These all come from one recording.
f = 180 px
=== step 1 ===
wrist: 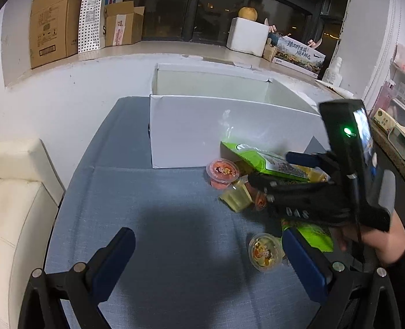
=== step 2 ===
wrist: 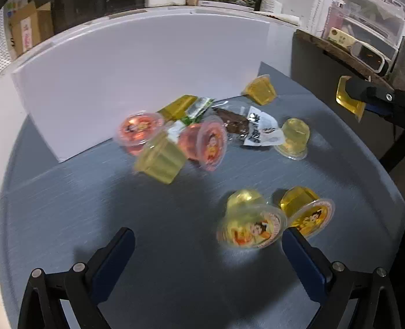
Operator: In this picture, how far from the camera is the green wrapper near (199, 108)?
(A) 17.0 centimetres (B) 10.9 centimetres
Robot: (A) 17.0 centimetres
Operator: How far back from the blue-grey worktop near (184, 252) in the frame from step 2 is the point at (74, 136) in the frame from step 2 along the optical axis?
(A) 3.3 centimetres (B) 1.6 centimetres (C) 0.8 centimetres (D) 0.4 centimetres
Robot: (A) 3.3 centimetres
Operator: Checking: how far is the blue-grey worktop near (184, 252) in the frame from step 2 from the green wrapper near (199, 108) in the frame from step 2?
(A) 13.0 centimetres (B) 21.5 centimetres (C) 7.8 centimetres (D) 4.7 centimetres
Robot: (A) 13.0 centimetres
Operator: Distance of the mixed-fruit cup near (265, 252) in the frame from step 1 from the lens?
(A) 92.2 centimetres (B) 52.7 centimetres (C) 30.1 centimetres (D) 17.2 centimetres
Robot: (D) 17.2 centimetres
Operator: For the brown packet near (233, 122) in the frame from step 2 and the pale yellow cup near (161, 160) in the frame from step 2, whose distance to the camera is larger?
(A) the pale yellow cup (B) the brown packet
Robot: (B) the brown packet
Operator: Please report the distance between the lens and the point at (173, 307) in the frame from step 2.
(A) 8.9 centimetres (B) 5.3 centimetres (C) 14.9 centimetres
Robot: (A) 8.9 centimetres
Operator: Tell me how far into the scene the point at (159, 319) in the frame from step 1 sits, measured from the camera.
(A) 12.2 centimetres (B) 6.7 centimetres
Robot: (A) 12.2 centimetres
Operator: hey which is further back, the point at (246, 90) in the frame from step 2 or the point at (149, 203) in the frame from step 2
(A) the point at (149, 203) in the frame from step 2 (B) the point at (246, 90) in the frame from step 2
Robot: (B) the point at (246, 90) in the frame from step 2
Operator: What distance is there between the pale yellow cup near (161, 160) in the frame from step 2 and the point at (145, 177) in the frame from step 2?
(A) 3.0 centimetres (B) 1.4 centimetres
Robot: (A) 3.0 centimetres
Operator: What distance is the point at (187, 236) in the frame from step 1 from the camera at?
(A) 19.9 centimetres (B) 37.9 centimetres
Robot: (A) 19.9 centimetres
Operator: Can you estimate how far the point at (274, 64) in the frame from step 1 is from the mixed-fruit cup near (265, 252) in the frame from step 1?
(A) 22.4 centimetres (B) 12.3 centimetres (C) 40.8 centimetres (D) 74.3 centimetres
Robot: (D) 74.3 centimetres
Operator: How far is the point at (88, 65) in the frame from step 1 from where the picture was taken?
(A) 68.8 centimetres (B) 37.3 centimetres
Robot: (B) 37.3 centimetres
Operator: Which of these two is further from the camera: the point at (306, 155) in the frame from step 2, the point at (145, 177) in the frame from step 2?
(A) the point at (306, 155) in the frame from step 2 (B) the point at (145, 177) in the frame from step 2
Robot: (A) the point at (306, 155) in the frame from step 2
